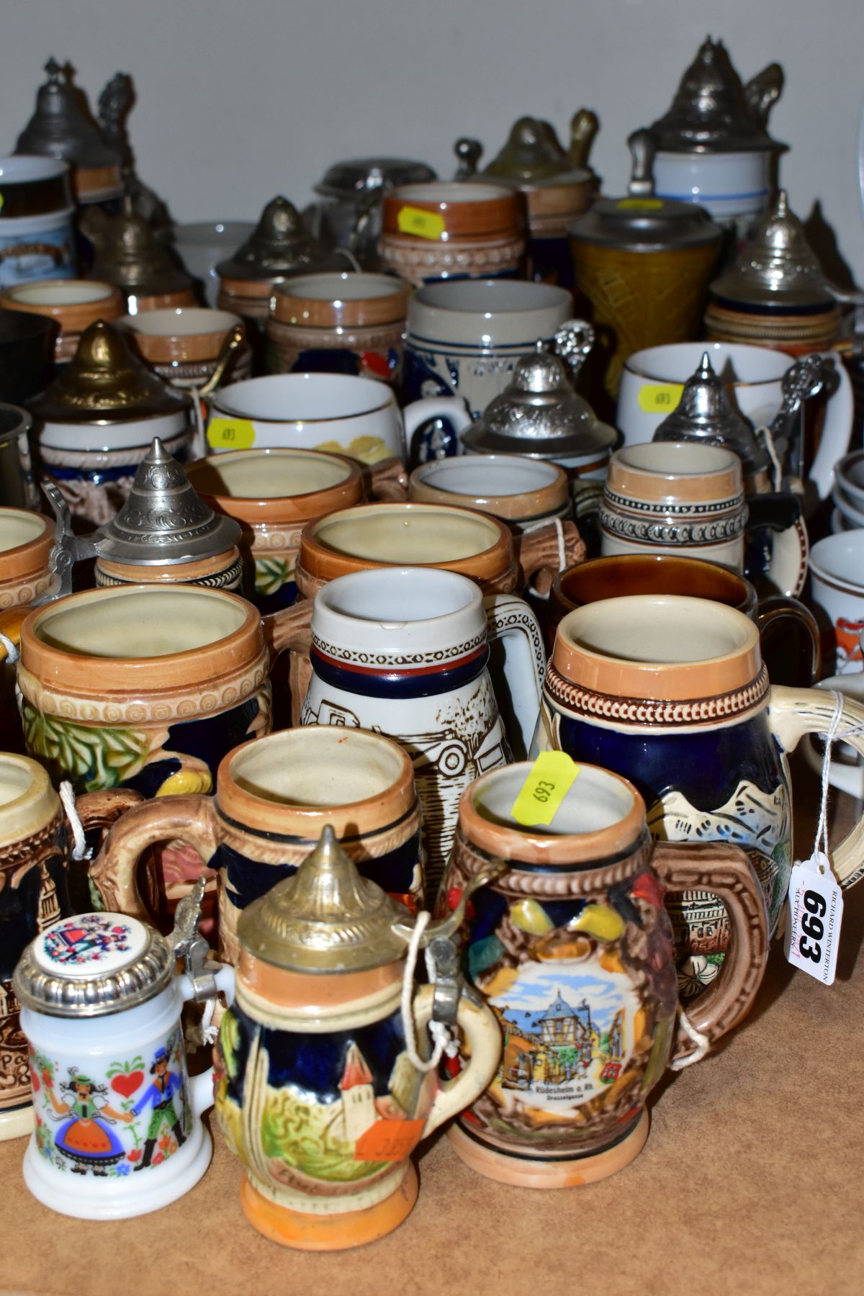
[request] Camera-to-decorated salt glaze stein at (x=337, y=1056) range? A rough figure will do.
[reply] The range from the camera to the decorated salt glaze stein at (x=337, y=1056) is 76 cm.
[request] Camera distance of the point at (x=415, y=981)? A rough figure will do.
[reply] The range from the camera to the point at (x=415, y=981) is 78 cm.
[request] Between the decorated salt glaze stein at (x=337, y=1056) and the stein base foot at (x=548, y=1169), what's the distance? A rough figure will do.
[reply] The direct distance between the decorated salt glaze stein at (x=337, y=1056) and the stein base foot at (x=548, y=1169) works out to 11 cm.
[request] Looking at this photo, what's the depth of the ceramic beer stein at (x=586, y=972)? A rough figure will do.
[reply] From where the picture was taken, the ceramic beer stein at (x=586, y=972) is about 79 cm away.
